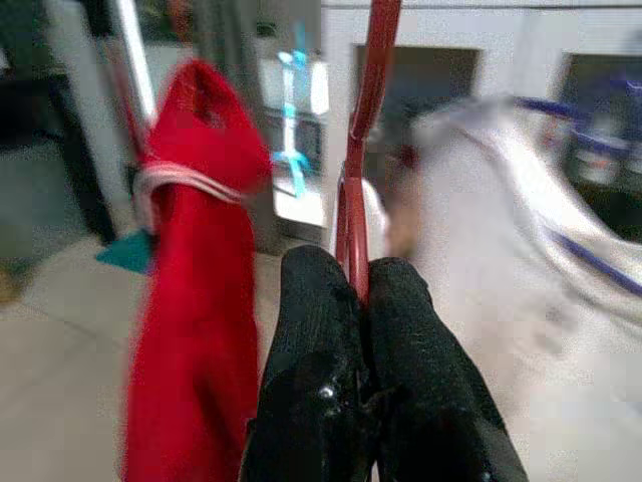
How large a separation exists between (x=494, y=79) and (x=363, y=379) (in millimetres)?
762

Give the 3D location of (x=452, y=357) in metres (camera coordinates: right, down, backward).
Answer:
(0.021, 0.019, -0.063)

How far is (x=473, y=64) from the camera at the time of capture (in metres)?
0.71

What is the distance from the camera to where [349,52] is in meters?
0.78

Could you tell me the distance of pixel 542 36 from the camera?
2.109 ft

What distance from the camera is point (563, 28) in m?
0.63

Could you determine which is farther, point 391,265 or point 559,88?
point 559,88

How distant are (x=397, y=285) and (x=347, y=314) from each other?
0.01 metres

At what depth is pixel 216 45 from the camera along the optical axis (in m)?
1.15

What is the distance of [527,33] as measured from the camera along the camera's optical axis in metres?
0.65

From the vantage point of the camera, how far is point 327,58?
0.81 metres

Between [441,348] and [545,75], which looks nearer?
[441,348]

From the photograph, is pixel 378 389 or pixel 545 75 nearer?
pixel 378 389

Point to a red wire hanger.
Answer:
(353,191)

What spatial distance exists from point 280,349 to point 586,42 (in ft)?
2.50

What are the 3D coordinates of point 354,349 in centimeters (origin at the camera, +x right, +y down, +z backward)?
(0.5, 1.8, -6.4)

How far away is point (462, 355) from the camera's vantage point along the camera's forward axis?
6.6cm

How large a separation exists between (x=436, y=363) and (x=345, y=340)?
0.01 m
